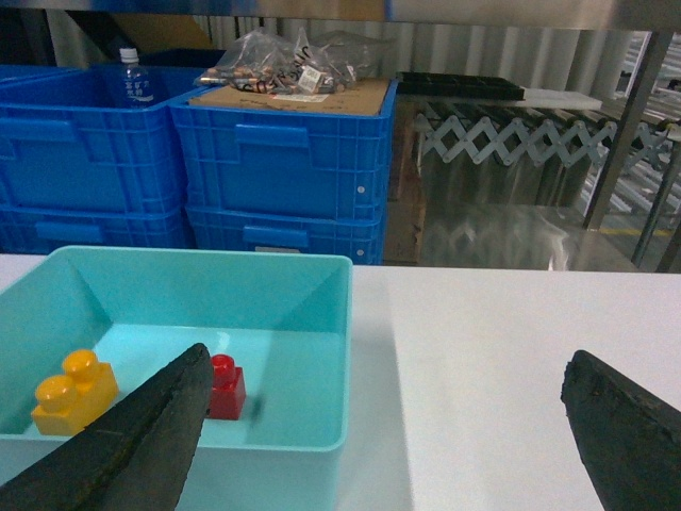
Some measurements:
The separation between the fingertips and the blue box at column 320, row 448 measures 17 centimeters.
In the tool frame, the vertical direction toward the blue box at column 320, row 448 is down.
